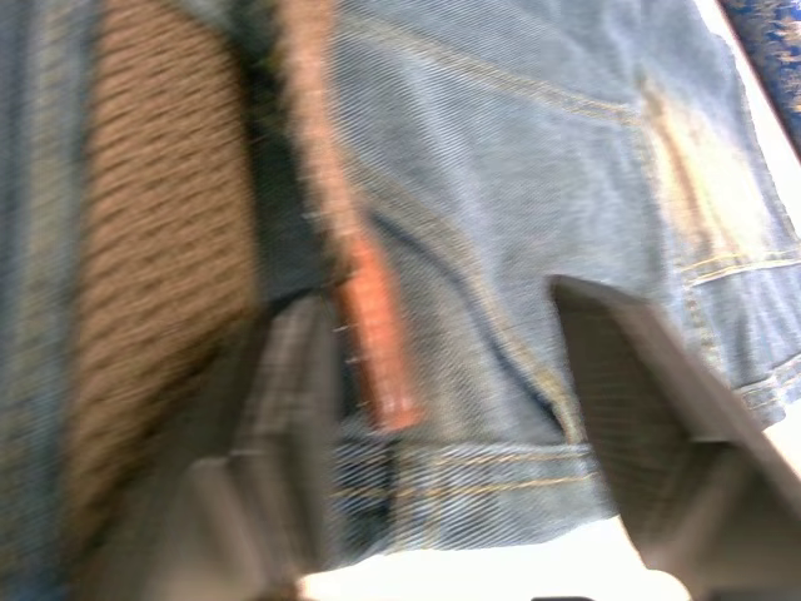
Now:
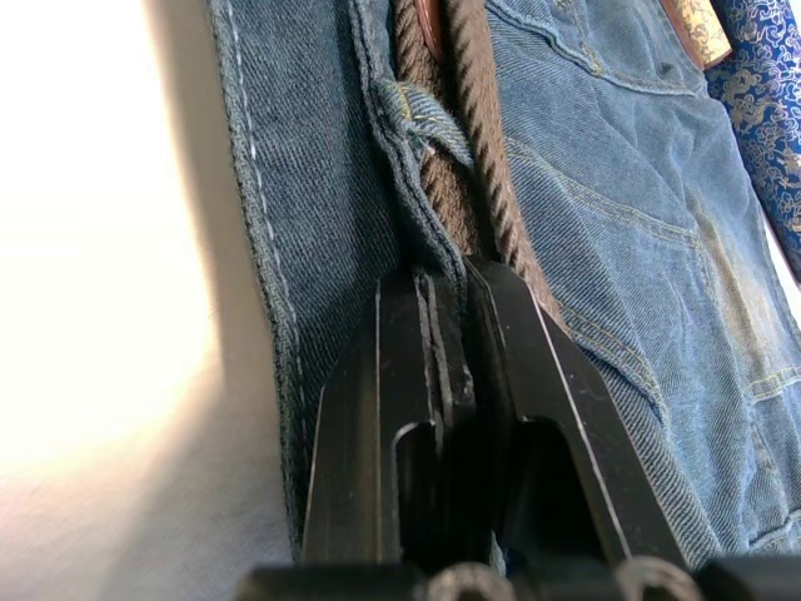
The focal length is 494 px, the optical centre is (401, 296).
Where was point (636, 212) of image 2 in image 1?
[543, 85]
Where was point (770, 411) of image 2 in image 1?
[719, 291]
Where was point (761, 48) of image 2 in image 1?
out of view
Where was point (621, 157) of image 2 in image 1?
[526, 28]
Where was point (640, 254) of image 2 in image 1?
[544, 130]
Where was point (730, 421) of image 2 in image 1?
[650, 297]
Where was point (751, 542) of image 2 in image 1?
hidden
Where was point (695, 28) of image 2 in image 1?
out of view
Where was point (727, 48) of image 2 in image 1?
out of view
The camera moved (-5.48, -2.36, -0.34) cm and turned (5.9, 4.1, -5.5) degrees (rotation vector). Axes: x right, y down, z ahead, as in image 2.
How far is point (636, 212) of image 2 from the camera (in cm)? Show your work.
Same point in image 1: (543, 85)
Lens distortion: small
Corrected for the turn = (543, 85) rotated by (-5.9, -4.1, 5.5) degrees = (517, 158)
Shift in x = 517 - 636 = -119 px
Pixels from centre = 517 - 401 = 116 px
Depth = (focal length * move right - pixels from centre * move ahead) / shift = (494 * (-5.48) - 116 * (-0.34)) / (-119) = (-2707.12 - (-39.44)) / (-119) = -2667.68 / (-119) = 22.4 cm
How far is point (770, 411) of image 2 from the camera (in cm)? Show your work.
Same point in image 1: (719, 291)
Lens distortion: small
Corrected for the turn = (719, 291) rotated by (-5.9, -4.1, 5.5) degrees = (670, 369)
Shift in x = 670 - 770 = -100 px
Pixels from centre = 670 - 401 = 269 px
Depth = (focal length * move right - pixels from centre * move ahead) / shift = (494 * (-5.48) - 269 * (-0.34)) / (-100) = (-2707.12 - (-91.46)) / (-100) = -2615.66 / (-100) = 26.2 cm
